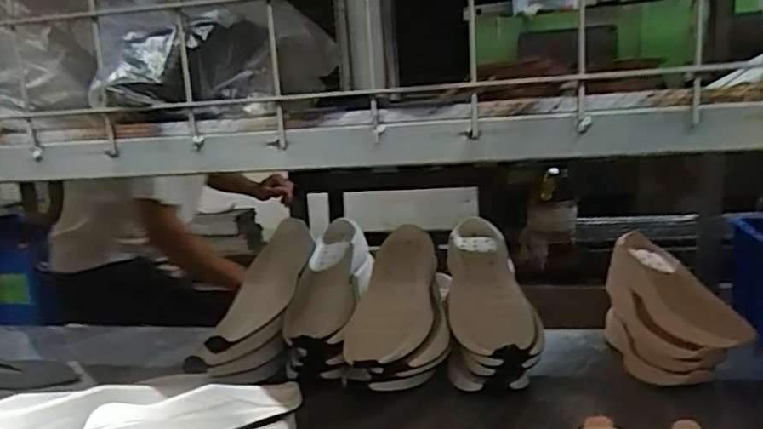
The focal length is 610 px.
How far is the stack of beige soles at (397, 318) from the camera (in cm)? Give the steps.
Endpoints: (431, 239), (368, 388)
True size ≈ 24.6 cm
Size in pixels = √((431 - 368)² + (388 - 239)²) = 162 px
Depth = focal length × true size / size in pixels = 610 × 24.6 / 162 = 92.6 cm
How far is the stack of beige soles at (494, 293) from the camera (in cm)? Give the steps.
Endpoints: (474, 217), (478, 391)
True size ≈ 26.0 cm
Size in pixels = √((478 - 474)² + (391 - 217)²) = 174 px
Depth = focal length × true size / size in pixels = 610 × 26.0 / 174 = 91.1 cm
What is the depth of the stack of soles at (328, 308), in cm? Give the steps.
Endpoints: (341, 218), (298, 377)
True size ≈ 26.2 cm
Size in pixels = √((341 - 298)² + (377 - 218)²) = 165 px
Depth = focal length × true size / size in pixels = 610 × 26.2 / 165 = 96.9 cm
